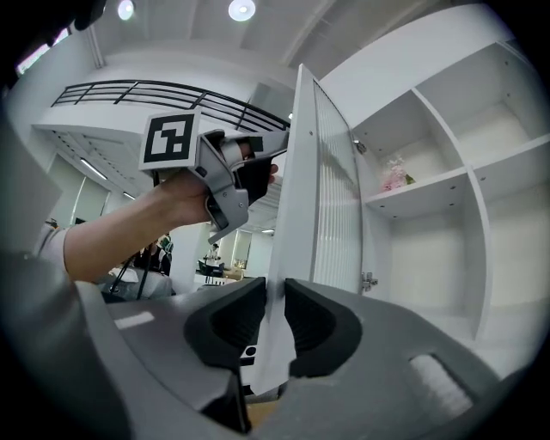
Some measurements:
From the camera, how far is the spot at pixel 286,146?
16.4 cm
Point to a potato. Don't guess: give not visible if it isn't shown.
not visible
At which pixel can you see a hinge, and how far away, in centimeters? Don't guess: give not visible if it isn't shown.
369,279, 25.7 cm
